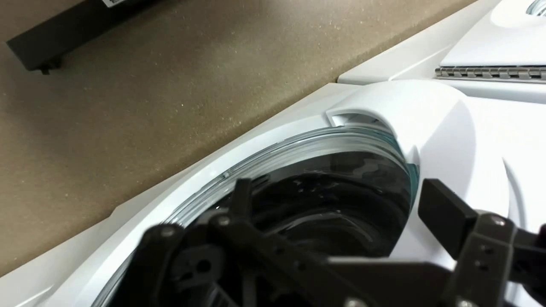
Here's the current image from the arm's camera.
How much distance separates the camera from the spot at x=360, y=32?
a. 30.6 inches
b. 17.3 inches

a

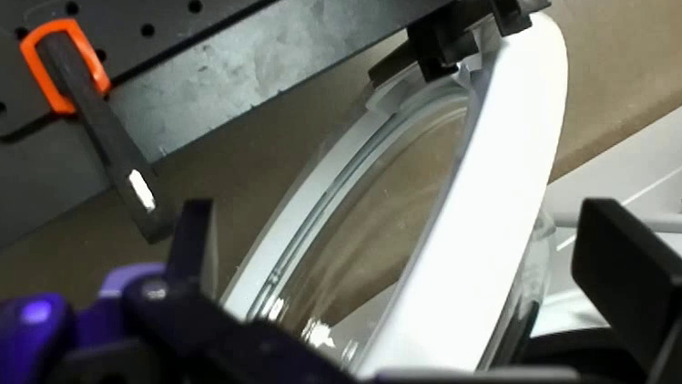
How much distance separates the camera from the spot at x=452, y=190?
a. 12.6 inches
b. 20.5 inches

a

